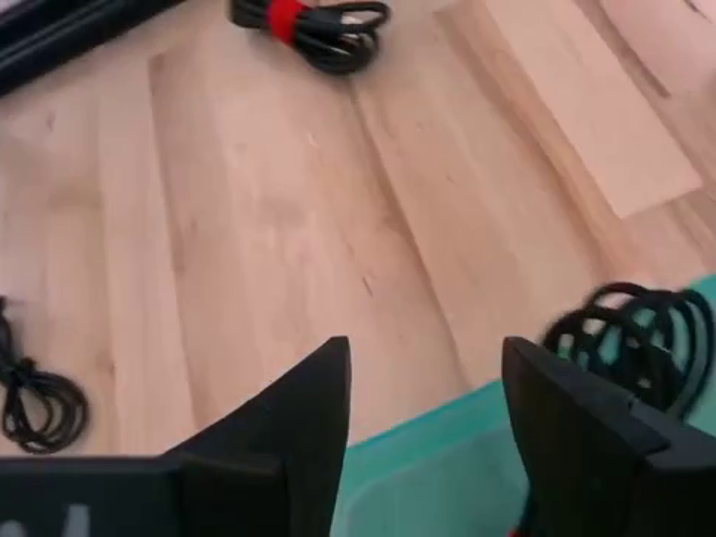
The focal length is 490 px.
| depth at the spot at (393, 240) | 25.0 cm |
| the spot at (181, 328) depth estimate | 27.4 cm |
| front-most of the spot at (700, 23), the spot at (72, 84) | the spot at (700, 23) |
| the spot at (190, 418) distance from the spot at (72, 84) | 30.3 cm |
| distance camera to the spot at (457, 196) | 24.8 cm |
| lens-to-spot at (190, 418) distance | 25.2 cm |
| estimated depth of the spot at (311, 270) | 26.1 cm |
